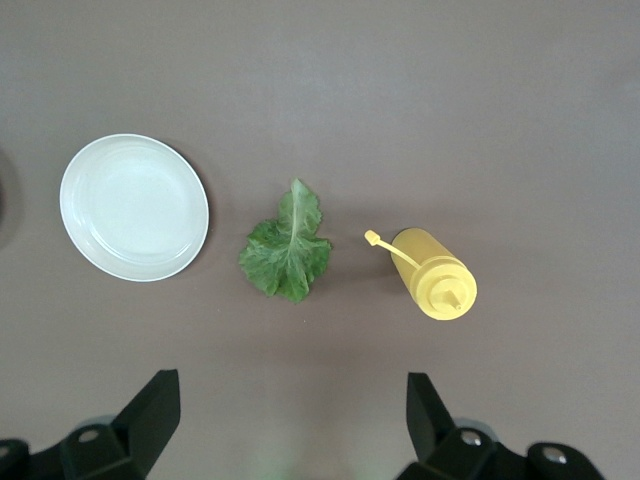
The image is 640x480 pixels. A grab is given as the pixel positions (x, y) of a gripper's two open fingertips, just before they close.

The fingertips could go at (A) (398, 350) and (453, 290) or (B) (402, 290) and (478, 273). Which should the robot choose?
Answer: B

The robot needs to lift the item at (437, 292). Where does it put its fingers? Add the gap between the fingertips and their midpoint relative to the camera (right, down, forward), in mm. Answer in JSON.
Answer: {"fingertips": [[404, 300], [470, 258]], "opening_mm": 80, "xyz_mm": [118, 40, 398]}

